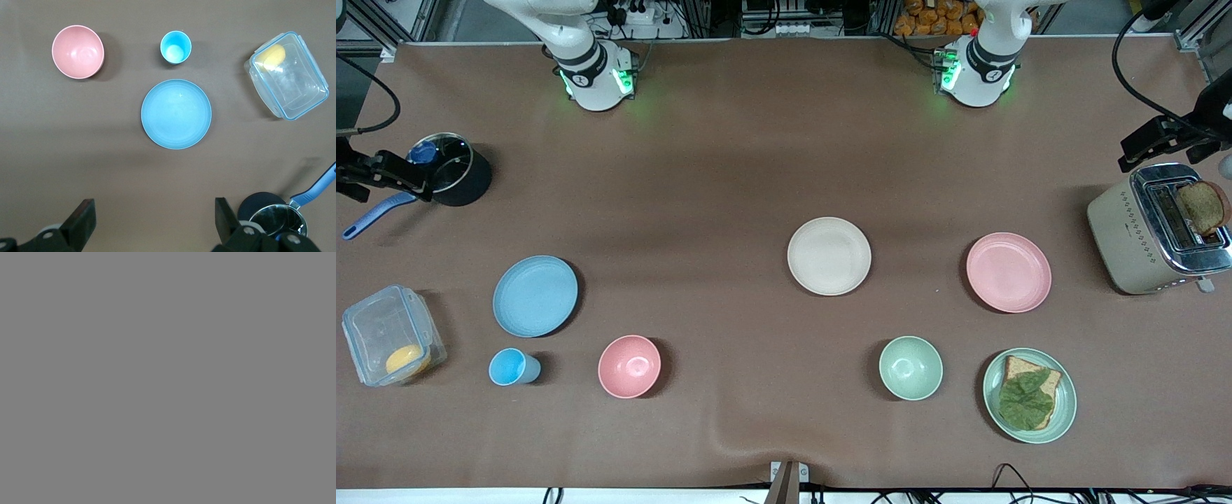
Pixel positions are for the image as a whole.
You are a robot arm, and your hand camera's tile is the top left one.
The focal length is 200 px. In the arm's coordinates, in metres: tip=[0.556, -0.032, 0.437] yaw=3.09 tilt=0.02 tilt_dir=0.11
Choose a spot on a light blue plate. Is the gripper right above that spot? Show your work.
Light blue plate: at (176, 114)
Where the gripper would land: (167, 128)
Error right in the image ≈ 0.027 m
Error up in the image ≈ 0.044 m
Image right, in the arm's axes = (cos(yaw), sin(yaw)) = (cos(3.09), sin(3.09)) = (-0.999, 0.052)
Image up, in the arm's axes = (-sin(yaw), cos(yaw)) = (-0.052, -0.999)
Move = error right × image right + error up × image up = 0.027 × (-0.999, 0.052) + 0.044 × (-0.052, -0.999) = (-0.029, -0.043) m
New position = tip + move = (0.556, -0.032) + (-0.029, -0.043) = (0.527, -0.075) m
Distance to move = √((-0.029)² + (-0.043)²) = 0.052 m
Lined up (within 0.02 m)? 0.052 ≥ 0.02, so no
